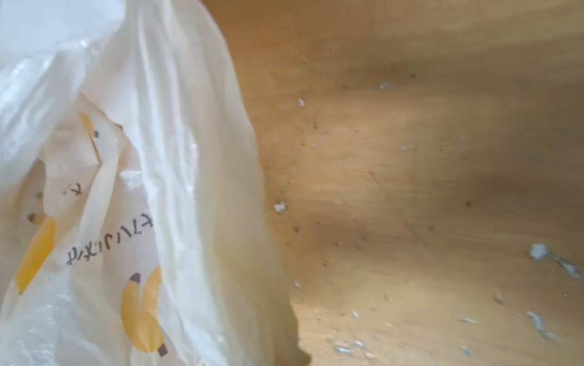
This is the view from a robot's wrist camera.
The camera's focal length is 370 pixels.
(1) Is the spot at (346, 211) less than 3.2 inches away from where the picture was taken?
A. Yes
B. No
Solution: B
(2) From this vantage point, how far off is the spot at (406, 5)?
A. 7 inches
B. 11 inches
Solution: A
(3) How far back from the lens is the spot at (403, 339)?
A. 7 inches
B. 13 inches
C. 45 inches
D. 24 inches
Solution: A
